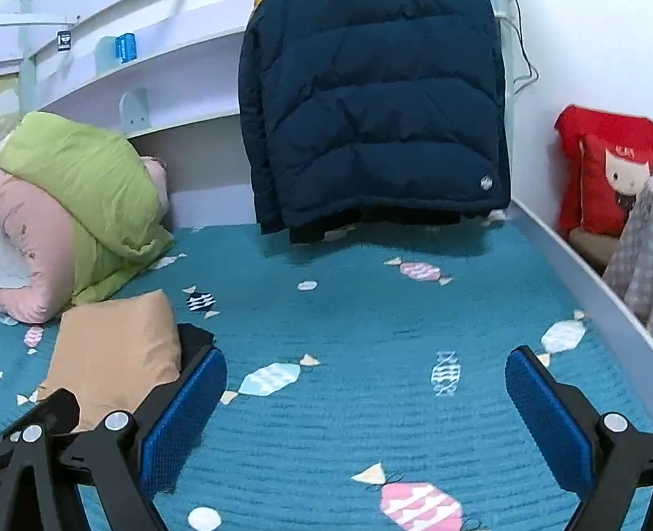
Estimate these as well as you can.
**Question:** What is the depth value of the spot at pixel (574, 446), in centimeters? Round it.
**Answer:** 6

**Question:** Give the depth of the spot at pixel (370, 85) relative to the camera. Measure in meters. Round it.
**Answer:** 0.62

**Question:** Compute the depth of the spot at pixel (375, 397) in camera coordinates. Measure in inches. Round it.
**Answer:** 18

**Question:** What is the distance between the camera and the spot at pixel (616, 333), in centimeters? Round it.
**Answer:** 40

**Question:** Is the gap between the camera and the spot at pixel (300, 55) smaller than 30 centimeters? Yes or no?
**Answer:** no

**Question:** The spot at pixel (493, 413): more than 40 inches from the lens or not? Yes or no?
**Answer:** no

